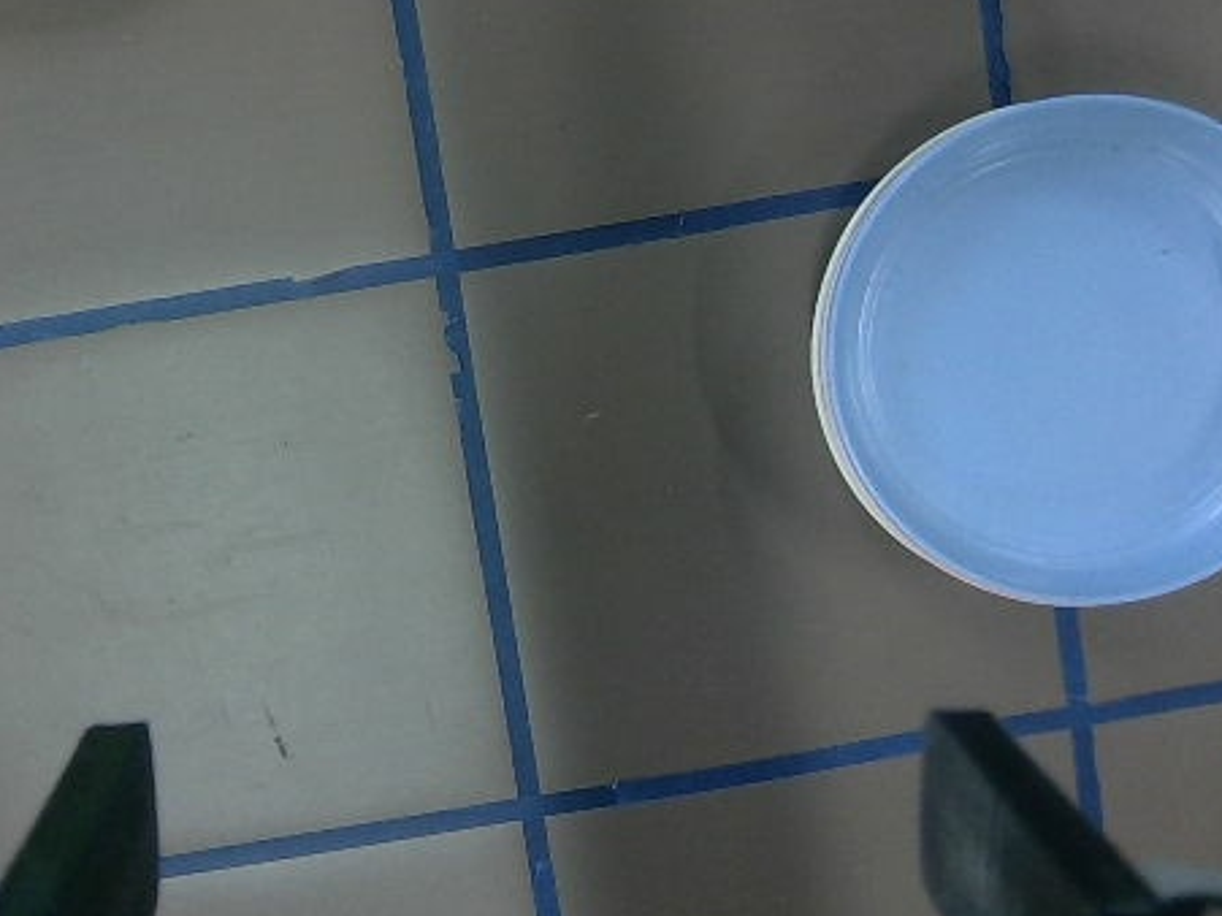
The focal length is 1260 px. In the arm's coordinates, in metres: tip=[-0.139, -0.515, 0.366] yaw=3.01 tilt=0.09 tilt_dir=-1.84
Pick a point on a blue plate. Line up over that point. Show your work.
Blue plate: pixel (1055, 345)
Where the gripper would land: (459, 410)
Offset right in the picture ≈ 0.251 m
Offset up in the picture ≈ 0.023 m
Picture right, in the arm's axes = (cos(yaw), sin(yaw)) = (cos(3.01), sin(3.01)) = (-0.991, 0.131)
Picture up, in the arm's axes = (-sin(yaw), cos(yaw)) = (-0.131, -0.991)
Move = offset right × picture right + offset up × picture up = 0.251 × (-0.991, 0.131) + 0.023 × (-0.131, -0.991) = (-0.252, 0.010) m
Goal = tip + move = (-0.139, -0.515) + (-0.252, 0.010) = (-0.391, -0.505) m
Distance to move = √((-0.252)² + 0.010²) = 0.252 m
Already lined up (within 0.02 m)? 0.252 ≥ 0.02, so no
